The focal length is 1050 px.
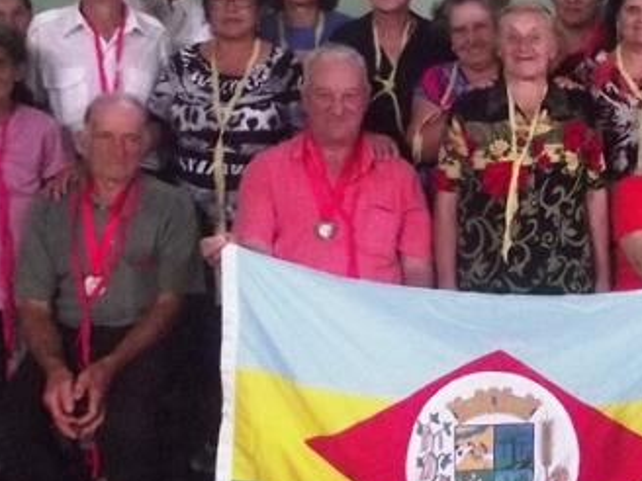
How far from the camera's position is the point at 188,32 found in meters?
3.72

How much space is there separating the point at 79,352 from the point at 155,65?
0.98 meters

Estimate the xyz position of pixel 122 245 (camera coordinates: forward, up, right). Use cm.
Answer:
(286, -1, -51)

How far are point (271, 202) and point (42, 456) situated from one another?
0.84 metres

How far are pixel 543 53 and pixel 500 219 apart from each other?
1.48 feet

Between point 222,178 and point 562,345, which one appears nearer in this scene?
point 562,345

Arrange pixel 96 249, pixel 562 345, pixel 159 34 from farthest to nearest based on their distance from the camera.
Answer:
pixel 159 34
pixel 96 249
pixel 562 345

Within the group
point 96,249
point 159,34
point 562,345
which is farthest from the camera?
point 159,34

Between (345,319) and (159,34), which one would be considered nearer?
(345,319)

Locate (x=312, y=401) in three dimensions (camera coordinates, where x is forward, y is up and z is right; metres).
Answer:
(2.48, -0.37, -0.02)

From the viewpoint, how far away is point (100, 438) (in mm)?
2791

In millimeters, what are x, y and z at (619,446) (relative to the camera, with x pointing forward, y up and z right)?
(2412, -481, 692)

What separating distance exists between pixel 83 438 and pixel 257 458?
1.80 feet

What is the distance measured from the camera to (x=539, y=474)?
2416 mm

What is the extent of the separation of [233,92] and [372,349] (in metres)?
0.98

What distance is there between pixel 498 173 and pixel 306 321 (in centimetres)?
63

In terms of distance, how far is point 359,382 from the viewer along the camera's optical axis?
246 centimetres

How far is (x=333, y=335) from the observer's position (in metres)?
2.47

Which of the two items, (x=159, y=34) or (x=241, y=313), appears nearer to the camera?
(x=241, y=313)

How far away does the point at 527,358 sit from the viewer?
7.93ft

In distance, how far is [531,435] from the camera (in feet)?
7.93

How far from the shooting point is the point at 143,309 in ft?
9.54

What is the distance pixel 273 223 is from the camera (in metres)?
2.77
